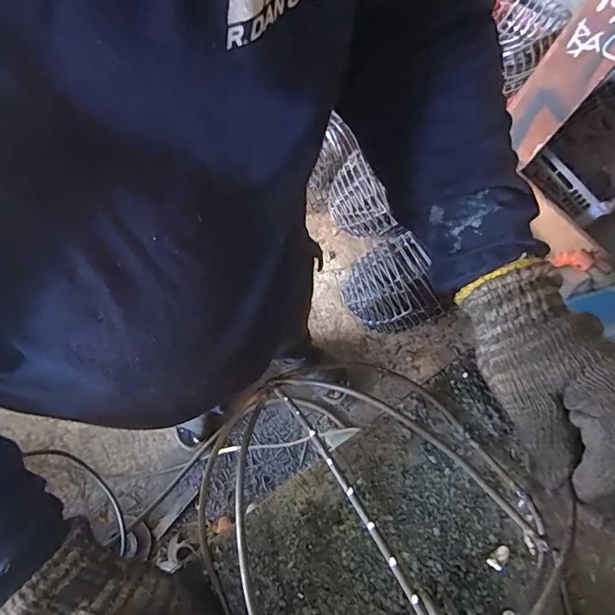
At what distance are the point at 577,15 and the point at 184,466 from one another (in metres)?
1.305

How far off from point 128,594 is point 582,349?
31.5cm

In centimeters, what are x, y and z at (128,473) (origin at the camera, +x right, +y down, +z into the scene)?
(-48.0, 44.5, 113.8)

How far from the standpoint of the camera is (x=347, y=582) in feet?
1.064

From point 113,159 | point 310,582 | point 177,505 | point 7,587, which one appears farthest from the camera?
point 177,505

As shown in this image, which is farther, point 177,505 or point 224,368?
point 177,505

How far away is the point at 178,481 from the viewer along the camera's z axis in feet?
3.774

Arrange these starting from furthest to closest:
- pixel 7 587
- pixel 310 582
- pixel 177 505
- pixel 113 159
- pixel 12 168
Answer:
pixel 177 505 > pixel 310 582 > pixel 7 587 > pixel 113 159 > pixel 12 168

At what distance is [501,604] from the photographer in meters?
0.327

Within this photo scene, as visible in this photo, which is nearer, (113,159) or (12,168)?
(12,168)

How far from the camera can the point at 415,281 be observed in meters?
1.188

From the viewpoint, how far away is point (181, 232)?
23.0cm

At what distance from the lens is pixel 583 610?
1.086 ft

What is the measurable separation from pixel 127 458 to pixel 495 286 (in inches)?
44.33

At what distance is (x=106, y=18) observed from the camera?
14.0 cm

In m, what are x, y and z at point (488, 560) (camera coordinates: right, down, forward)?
(0.137, 0.193, 0.331)

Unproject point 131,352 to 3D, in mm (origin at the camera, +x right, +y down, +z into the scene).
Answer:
(-100, 26, 246)

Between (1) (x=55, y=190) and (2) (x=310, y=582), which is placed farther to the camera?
(2) (x=310, y=582)

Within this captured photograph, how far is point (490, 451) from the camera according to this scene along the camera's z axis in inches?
13.99

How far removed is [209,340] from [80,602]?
0.175 m

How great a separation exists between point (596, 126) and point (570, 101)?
1.428ft

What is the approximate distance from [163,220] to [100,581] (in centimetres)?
22.5

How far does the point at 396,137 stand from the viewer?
33.3 cm
